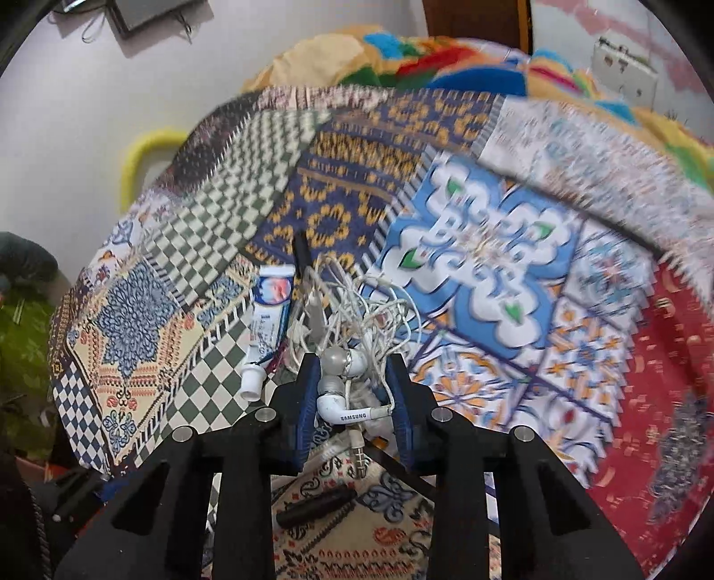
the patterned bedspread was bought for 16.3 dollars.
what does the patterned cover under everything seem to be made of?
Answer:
some kind of fabric
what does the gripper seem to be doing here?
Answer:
it seems to be picking up a tangled pair of white earphones from the bed.
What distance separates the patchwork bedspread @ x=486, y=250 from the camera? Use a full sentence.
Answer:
The estimated depth of the patchwork bedspread @ x=486, y=250 from the camera is 181 millimeters.
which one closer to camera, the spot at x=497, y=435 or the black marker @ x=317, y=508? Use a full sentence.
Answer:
Measured from the camera, the closer of the spot at x=497, y=435 and the black marker @ x=317, y=508 is the spot at x=497, y=435.
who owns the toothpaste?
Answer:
can't tell from the photo
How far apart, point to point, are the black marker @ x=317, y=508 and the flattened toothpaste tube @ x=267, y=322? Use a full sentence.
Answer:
Measured point to point, the black marker @ x=317, y=508 and the flattened toothpaste tube @ x=267, y=322 are 129 millimeters apart.
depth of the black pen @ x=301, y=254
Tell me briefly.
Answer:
The depth of the black pen @ x=301, y=254 is 221 millimeters.
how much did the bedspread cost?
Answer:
16.3 dollars
